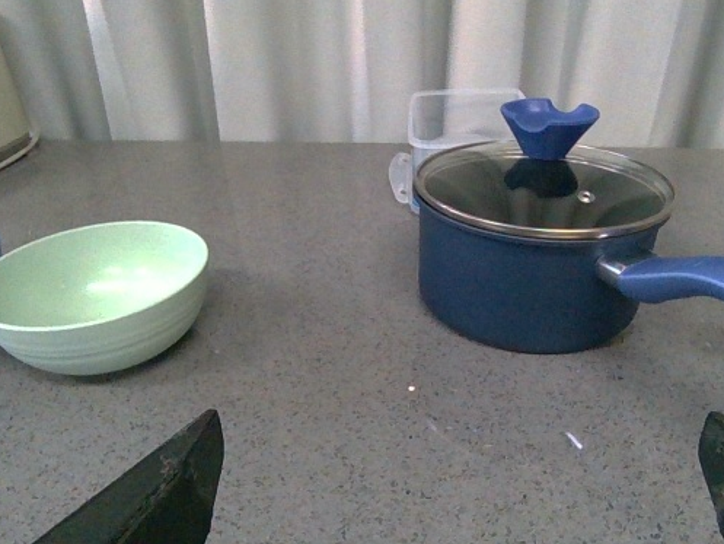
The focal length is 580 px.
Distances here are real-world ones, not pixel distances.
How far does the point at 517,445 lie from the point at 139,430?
207 mm

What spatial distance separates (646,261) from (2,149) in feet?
2.48

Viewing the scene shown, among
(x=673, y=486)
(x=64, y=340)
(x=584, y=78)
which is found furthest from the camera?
(x=584, y=78)

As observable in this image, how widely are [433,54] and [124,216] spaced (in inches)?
16.47

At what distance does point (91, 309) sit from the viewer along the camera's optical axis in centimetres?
41.8

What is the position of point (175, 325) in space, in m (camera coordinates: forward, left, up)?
(0.358, 0.112, -0.033)

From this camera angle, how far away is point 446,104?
733 mm

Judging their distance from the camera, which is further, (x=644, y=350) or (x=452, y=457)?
(x=644, y=350)

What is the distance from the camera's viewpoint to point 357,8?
713mm

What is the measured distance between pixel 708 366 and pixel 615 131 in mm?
479

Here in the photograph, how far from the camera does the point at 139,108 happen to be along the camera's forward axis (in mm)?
802

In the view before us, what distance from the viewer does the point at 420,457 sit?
11.65 inches

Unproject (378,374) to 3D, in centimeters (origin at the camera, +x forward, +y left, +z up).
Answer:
(35.7, -1.0, -6.3)

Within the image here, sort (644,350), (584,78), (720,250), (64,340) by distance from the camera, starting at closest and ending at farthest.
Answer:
(64,340), (644,350), (720,250), (584,78)

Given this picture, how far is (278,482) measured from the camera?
0.29 metres

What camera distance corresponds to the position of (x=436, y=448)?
0.986 feet

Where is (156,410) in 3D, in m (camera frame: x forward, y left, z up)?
(0.338, 0.117, -0.080)

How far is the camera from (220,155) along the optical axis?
757 millimetres

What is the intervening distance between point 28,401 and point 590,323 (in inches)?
13.45

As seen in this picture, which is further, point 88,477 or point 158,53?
point 158,53

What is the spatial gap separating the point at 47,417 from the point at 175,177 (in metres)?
0.41

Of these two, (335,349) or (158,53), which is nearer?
(335,349)

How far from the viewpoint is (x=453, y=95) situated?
72.7 centimetres
